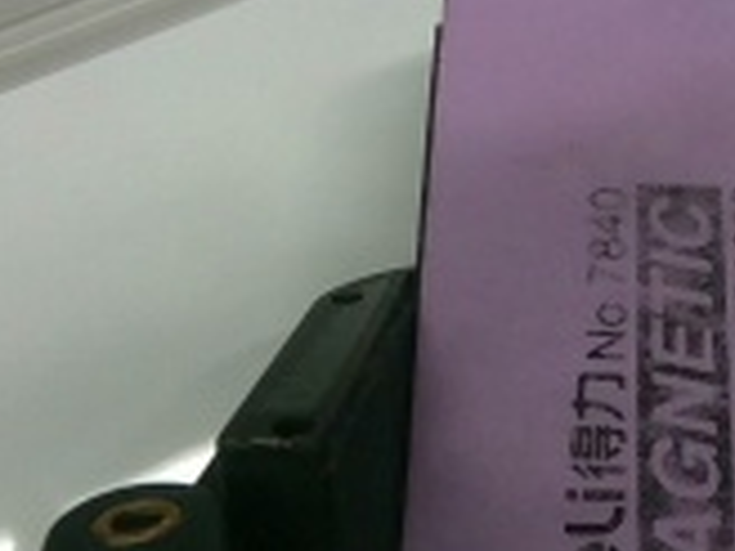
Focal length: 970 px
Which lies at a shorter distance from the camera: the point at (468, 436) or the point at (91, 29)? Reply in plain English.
The point at (468, 436) is closest.
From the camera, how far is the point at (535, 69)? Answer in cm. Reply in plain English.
Its depth is about 9.3 cm.
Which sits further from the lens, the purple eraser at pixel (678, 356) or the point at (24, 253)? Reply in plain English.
It's the point at (24, 253).
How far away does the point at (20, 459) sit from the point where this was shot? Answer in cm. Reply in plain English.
I'd estimate 13.1 cm.
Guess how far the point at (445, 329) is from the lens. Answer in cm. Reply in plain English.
Somewhere near 8.4 cm.
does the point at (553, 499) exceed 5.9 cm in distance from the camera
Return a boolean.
true
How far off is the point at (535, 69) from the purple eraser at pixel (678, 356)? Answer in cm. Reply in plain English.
Looks like 3.2 cm.
